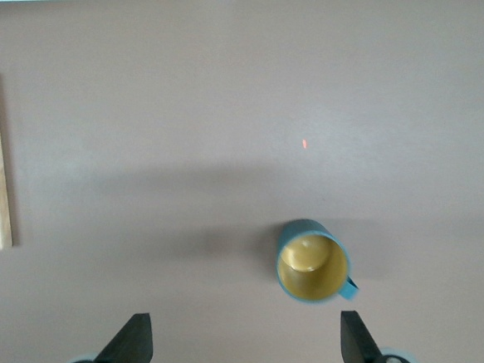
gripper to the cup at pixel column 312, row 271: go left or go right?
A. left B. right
B
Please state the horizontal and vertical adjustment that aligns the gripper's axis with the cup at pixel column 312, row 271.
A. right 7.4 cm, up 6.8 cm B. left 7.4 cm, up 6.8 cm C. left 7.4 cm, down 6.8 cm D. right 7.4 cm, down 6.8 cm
D
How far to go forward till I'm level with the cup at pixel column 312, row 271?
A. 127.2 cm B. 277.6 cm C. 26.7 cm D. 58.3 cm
C
